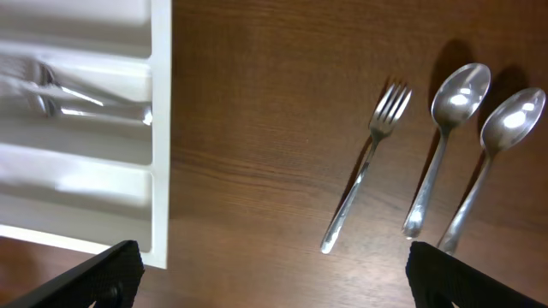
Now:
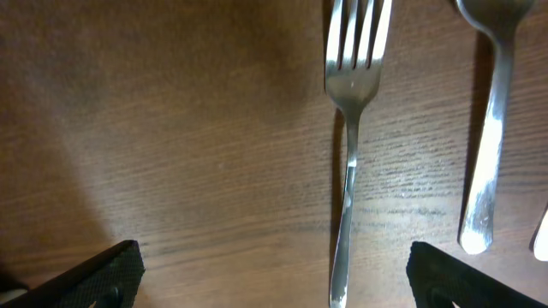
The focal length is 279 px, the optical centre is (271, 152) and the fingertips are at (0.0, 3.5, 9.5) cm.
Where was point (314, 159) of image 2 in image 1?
[350, 155]
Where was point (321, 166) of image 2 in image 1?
[352, 159]
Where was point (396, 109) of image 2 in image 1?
[395, 145]
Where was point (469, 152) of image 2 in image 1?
[419, 181]
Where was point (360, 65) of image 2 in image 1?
[386, 121]
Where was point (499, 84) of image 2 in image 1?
[438, 153]
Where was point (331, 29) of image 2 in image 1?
[381, 102]
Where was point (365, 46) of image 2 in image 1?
[391, 114]
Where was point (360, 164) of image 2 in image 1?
[370, 166]
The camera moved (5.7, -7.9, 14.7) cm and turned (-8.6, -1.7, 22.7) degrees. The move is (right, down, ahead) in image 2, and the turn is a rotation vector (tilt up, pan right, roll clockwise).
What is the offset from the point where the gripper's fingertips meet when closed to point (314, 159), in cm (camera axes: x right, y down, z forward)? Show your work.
Same point in image 1: (350, 155)
Lens distortion: small
Corrected for the turn = (350, 155) rotated by (8.6, 1.7, -22.7) degrees = (347, 80)
Parallax in y = 80 - 159 = -79 px
Pixels from centre = 80 - 152 = -72 px
Depth = (focal length * move down - pixels from centre * move ahead) / parallax = (279 * (-7.9) - (-72) * 14.7) / (-79) = (-2204.1 - (-1058.4)) / (-79) = -1145.7 / (-79) = 14.5 cm
Right of the camera = (x - centre x) * depth / focal length = (314 - 271) * 14.5 / 279 = 2.2 cm
Down from the camera = (y - centre y) * depth / focal length = (159 - 152) * 14.5 / 279 = 0.4 cm
Offset = (right, down, depth) - fingertips = (2.2, 0.4, 14.5) - (0.0, 3.5, 9.5) = (2.2, -3.1, 5.0) cm
Would the fingertips close on that exact spot? no
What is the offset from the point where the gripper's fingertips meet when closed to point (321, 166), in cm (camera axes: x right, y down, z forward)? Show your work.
Same point in image 1: (352, 159)
Lens distortion: small
Corrected for the turn = (352, 159) rotated by (8.6, 1.7, -22.7) degrees = (350, 83)
Parallax in y = 83 - 166 = -83 px
Pixels from centre = 83 - 152 = -69 px
Depth = (focal length * move down - pixels from centre * move ahead) / parallax = (279 * (-7.9) - (-69) * 14.7) / (-83) = (-2204.1 - (-1014.3)) / (-83) = -1189.8 / (-83) = 14.3 cm
Right of the camera = (x - centre x) * depth / focal length = (321 - 271) * 14.3 / 279 = 2.6 cm
Down from the camera = (y - centre y) * depth / focal length = (166 - 152) * 14.3 / 279 = 0.7 cm
Offset = (right, down, depth) - fingertips = (2.6, 0.7, 14.3) - (0.0, 3.5, 9.5) = (2.6, -2.8, 4.8) cm
Would the fingertips close on that exact spot? no
